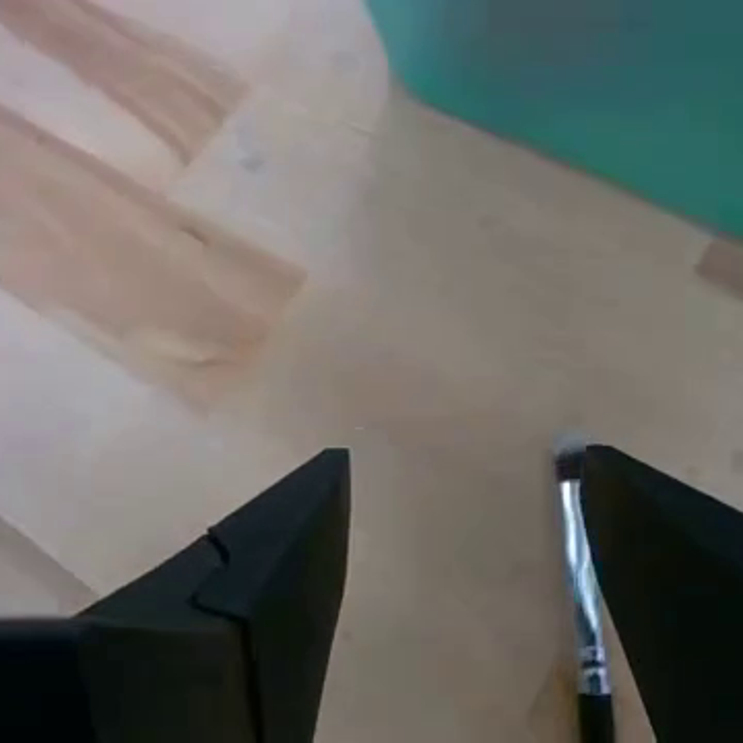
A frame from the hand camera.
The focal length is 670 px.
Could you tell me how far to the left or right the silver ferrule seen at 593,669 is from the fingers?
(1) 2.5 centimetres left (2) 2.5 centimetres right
(2) 2.5 centimetres right
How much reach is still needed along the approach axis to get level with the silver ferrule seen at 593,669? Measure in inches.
0.3 inches
